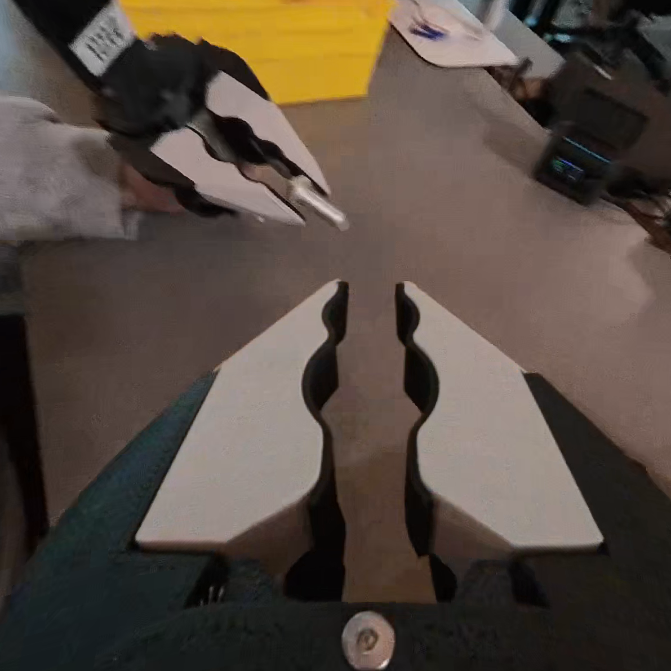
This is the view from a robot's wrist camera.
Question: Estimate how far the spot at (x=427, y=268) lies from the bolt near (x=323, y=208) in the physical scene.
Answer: About 18.0 cm.

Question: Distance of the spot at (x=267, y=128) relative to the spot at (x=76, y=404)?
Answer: About 20.1 cm.

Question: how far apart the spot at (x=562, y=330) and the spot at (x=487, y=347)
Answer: About 32.1 cm.

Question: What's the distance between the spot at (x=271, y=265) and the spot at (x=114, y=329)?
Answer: About 12.2 cm.

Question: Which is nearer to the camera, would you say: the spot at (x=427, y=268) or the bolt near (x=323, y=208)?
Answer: The bolt near (x=323, y=208).

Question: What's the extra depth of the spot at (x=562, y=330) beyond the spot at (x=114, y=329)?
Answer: About 5.4 cm.

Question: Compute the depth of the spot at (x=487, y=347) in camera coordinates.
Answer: About 10.1 cm.

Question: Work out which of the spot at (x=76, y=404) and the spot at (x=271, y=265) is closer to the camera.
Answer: The spot at (x=76, y=404).

